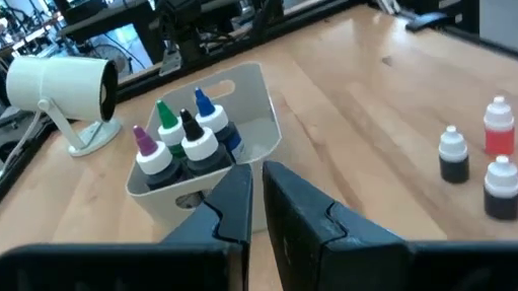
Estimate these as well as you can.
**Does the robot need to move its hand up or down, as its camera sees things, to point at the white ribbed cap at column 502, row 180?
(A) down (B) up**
(A) down

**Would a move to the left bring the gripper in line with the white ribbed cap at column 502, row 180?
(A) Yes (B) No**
(B) No

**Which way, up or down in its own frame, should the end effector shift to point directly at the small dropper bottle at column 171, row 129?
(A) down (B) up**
(A) down

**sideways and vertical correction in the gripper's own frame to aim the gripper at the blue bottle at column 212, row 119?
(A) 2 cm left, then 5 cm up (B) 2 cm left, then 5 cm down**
(B) 2 cm left, then 5 cm down

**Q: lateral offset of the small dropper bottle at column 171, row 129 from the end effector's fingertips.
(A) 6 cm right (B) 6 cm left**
(B) 6 cm left

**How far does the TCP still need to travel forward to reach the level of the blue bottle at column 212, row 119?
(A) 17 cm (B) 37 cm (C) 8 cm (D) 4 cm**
(A) 17 cm

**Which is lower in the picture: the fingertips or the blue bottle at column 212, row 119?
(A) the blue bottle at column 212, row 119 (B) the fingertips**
(B) the fingertips

